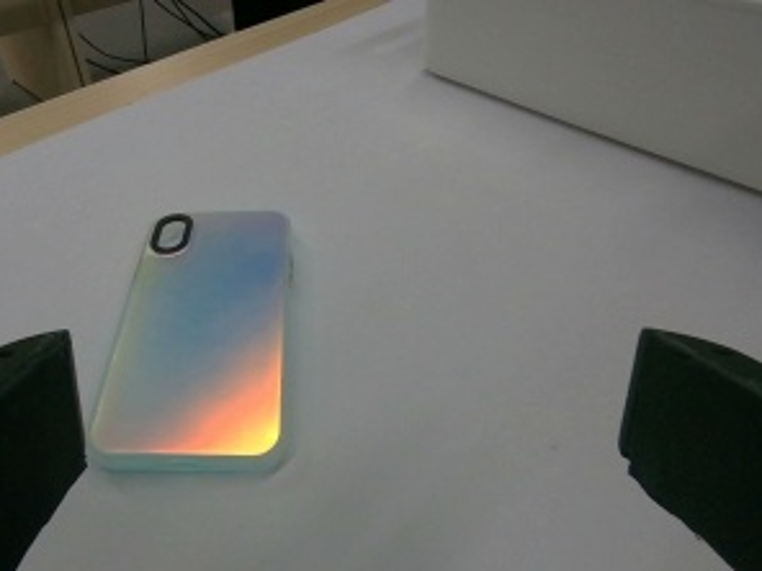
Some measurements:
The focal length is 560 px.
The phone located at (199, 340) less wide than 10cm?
Yes
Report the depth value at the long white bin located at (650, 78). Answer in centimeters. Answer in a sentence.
Along the camera's viewing axis, the long white bin located at (650, 78) is 32.3cm out.
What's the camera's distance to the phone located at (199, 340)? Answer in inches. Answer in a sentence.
The range from the camera to the phone located at (199, 340) is 9.6in.
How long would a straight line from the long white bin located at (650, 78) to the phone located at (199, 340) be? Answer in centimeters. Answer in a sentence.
The actual distance between the long white bin located at (650, 78) and the phone located at (199, 340) is close to 29.9cm.
